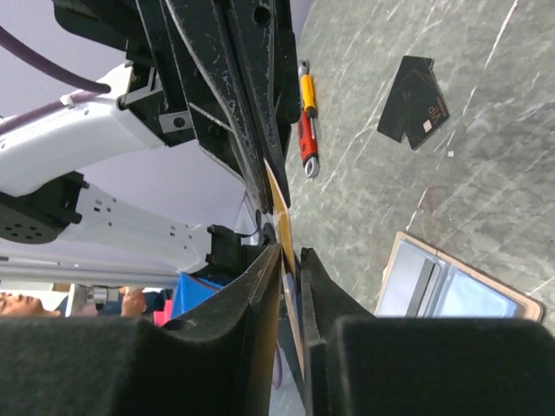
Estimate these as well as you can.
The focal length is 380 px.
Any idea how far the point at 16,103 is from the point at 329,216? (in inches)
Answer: Best guess: 23.9 in.
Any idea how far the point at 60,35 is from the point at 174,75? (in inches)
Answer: Best guess: 24.1 in.
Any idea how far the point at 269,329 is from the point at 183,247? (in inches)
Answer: Best guess: 18.8 in.
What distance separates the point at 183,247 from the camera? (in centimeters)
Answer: The camera is 55.6 cm from the point at 183,247.
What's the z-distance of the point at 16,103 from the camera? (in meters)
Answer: Approximately 0.708 m.
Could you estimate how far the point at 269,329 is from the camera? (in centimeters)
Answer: The camera is 9.8 cm from the point at 269,329.
